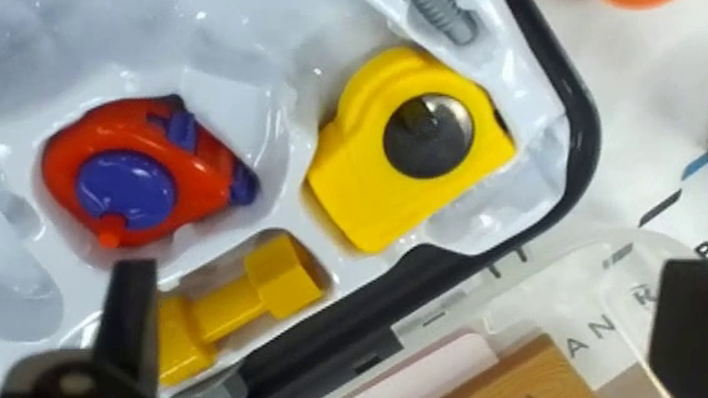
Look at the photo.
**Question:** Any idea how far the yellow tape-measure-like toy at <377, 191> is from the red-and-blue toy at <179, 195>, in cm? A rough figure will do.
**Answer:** 7

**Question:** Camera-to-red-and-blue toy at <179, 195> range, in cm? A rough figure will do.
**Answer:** 30

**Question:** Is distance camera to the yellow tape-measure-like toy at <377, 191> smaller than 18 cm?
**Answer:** no

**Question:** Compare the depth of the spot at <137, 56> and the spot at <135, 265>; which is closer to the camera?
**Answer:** spot at <135, 265>

